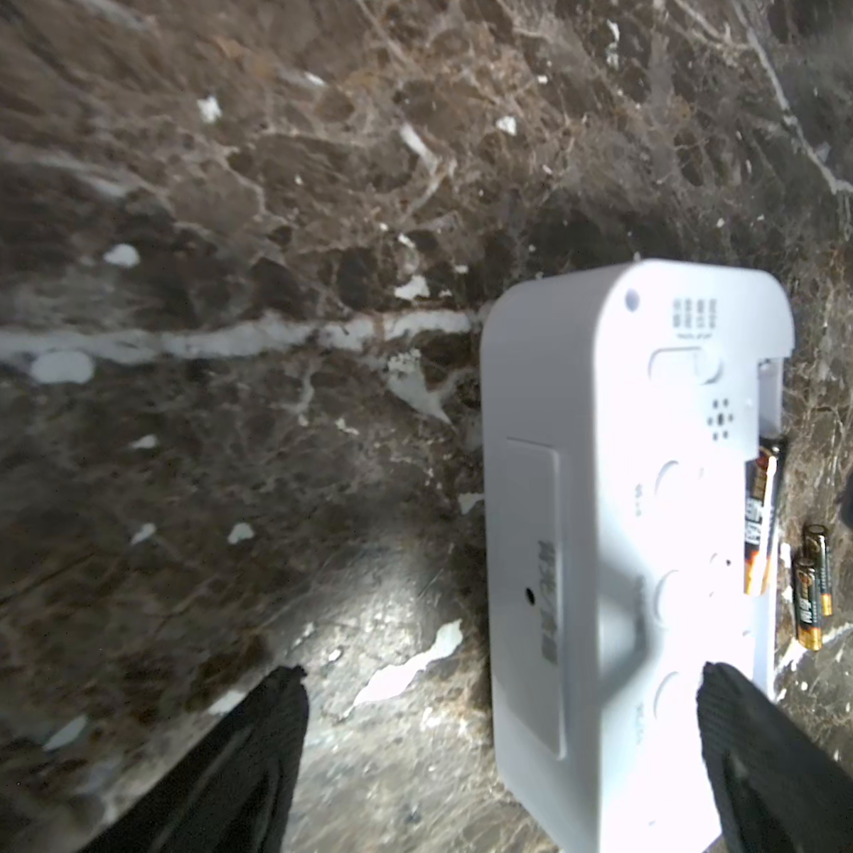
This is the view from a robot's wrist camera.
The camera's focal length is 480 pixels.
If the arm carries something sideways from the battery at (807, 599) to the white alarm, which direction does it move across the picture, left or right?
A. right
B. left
B
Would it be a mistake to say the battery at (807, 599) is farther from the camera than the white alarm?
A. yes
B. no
B
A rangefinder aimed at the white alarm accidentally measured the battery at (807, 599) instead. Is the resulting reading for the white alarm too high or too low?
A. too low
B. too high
B
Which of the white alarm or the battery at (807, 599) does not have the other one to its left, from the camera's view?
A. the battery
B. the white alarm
B
